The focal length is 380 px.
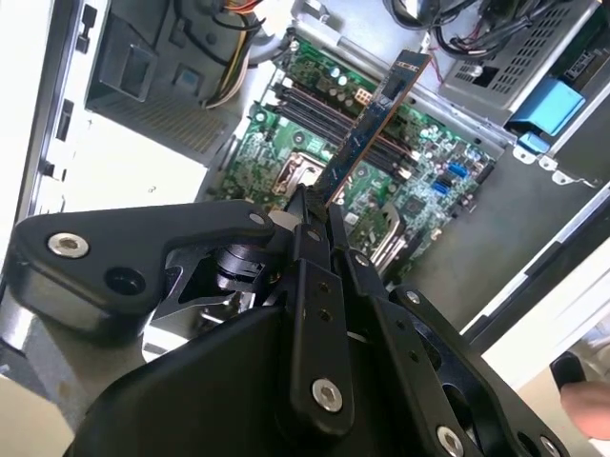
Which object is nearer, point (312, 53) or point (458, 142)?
point (312, 53)

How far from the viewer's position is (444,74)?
1.205 ft

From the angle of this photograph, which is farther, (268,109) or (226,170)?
(226,170)

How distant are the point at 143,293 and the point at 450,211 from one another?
399mm

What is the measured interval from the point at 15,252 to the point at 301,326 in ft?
0.17

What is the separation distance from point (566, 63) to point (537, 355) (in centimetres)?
46.8

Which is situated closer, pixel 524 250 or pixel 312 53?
pixel 524 250

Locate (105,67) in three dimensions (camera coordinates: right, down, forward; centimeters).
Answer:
(-11.6, -9.4, 21.8)

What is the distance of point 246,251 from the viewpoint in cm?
10.6

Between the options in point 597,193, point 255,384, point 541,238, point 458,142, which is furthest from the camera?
point 458,142

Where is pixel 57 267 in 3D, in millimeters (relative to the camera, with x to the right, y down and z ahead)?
(-41, 7, 62)

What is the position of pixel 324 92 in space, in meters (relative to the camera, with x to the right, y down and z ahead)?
(0.020, -0.129, 0.359)

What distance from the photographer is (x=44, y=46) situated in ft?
0.66

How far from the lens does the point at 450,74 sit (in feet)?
1.18

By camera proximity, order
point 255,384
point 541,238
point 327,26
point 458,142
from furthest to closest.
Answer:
point 458,142 → point 327,26 → point 541,238 → point 255,384

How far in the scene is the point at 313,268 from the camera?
0.10 metres

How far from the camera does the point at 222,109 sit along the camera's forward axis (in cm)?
37.2

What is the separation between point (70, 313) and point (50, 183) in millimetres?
225

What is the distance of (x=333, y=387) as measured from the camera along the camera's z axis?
6.7 centimetres

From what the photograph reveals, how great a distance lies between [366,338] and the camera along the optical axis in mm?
92

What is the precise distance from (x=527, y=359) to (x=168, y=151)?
57.1 cm

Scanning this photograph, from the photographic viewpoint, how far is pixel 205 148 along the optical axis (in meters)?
0.27
